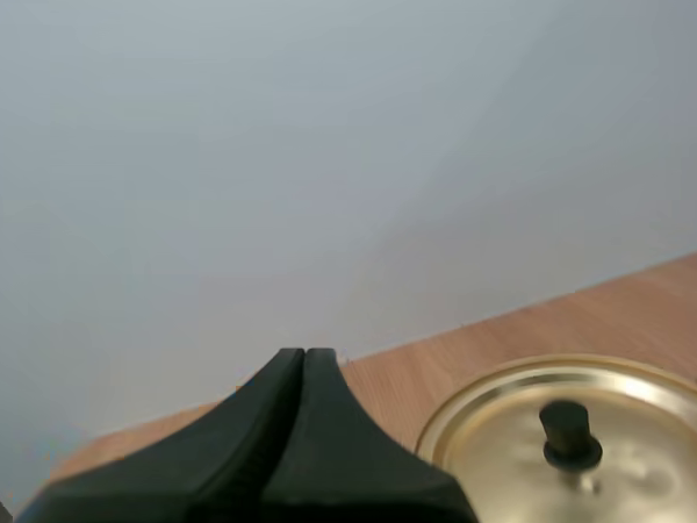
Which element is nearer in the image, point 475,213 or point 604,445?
point 604,445

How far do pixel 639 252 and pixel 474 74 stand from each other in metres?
0.283

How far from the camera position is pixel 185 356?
1.665 ft

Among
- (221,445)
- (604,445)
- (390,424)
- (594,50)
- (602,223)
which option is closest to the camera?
(221,445)

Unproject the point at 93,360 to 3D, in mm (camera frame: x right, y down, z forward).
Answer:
(-281, 109, 500)

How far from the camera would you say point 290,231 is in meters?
0.470

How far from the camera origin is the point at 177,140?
0.431 m

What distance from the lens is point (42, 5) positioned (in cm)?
38.7

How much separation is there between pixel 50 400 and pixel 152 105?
352 millimetres

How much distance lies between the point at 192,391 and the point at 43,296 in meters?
0.185

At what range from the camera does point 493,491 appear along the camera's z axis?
8.71 inches

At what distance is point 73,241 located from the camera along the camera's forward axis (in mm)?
454

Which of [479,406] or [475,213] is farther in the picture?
[475,213]

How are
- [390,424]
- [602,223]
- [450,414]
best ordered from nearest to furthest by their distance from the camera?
[450,414]
[390,424]
[602,223]

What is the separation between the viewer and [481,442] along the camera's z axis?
0.253m

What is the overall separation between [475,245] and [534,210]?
74 millimetres

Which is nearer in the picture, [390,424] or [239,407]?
[239,407]

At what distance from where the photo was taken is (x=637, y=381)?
0.853ft

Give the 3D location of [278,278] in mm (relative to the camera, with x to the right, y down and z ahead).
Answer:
(-75, 18, 486)

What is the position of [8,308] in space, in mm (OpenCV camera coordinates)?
(-353, 49, 471)

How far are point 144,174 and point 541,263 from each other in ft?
1.409

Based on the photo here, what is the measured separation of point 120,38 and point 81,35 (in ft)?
0.106

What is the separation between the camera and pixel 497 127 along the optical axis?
17.83 inches
